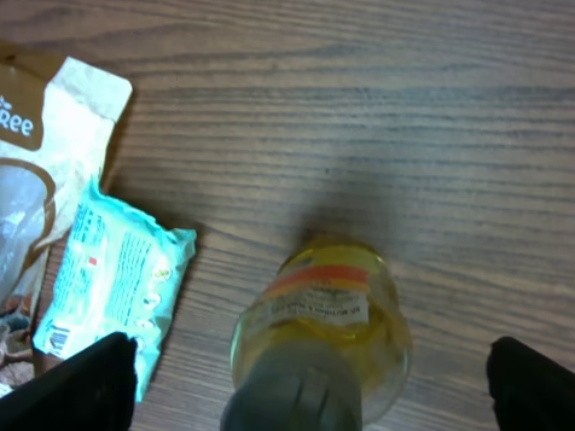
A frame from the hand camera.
(1) A hand sweeping in sideways from the left side of the frame would come level with which one first, the brown snack pouch located at (32, 105) or the grey cap located at (297, 394)?
Solution: the brown snack pouch
(2) Would a person facing the camera see the grey cap located at (297, 394) to the left of the brown snack pouch located at (32, 105)?
Solution: yes
(3) If detections are sorted by top-left-origin y in ascending order, which comes first, the brown snack pouch located at (32, 105) or the bottle located at (321, 341)?
Solution: the brown snack pouch
(4) Towing the brown snack pouch located at (32, 105) and the grey cap located at (297, 394) away from the lens together, is the brown snack pouch located at (32, 105) the trailing one?
Solution: no
